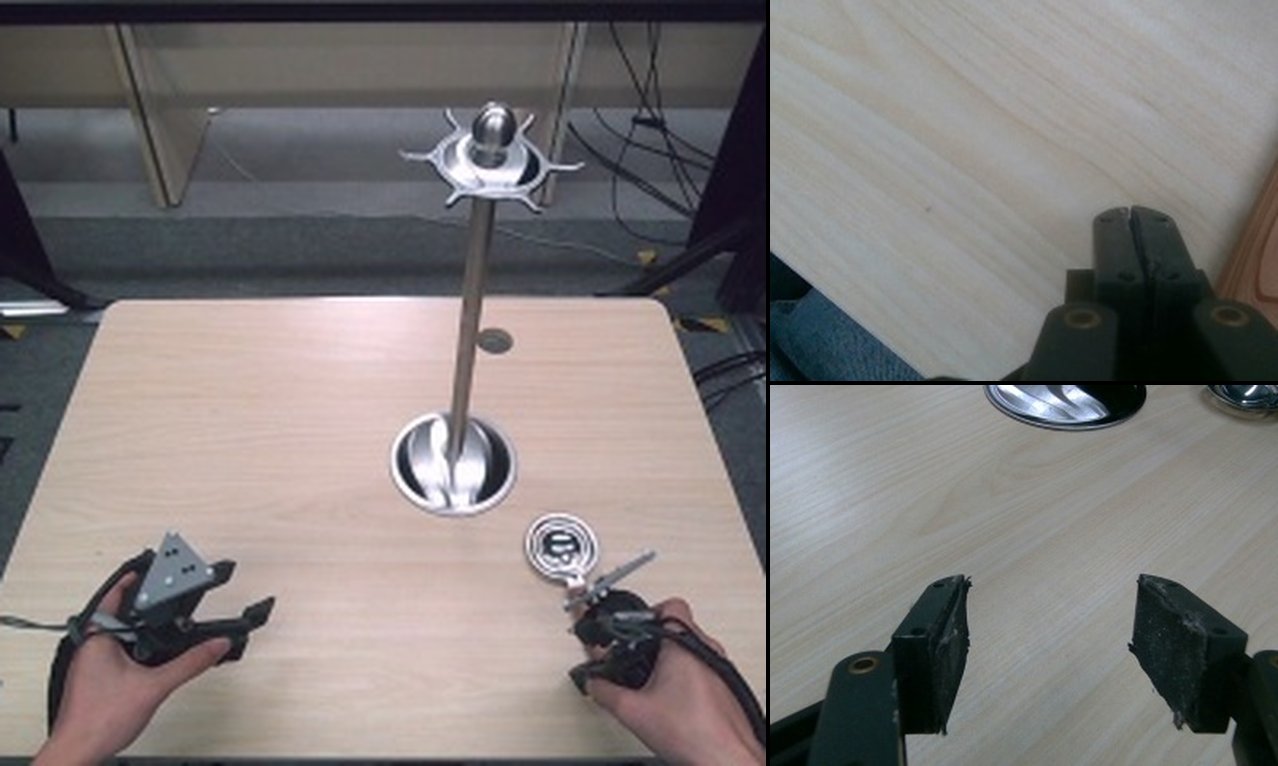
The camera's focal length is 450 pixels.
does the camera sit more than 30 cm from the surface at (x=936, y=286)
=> no
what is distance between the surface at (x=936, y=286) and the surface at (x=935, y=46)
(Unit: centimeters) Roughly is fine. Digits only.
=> 6
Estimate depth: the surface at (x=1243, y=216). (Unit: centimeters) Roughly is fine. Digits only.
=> 11
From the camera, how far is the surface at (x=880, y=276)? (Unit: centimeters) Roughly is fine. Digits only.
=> 13
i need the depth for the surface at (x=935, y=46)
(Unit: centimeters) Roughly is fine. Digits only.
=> 12
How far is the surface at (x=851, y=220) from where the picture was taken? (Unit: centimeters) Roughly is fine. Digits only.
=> 13
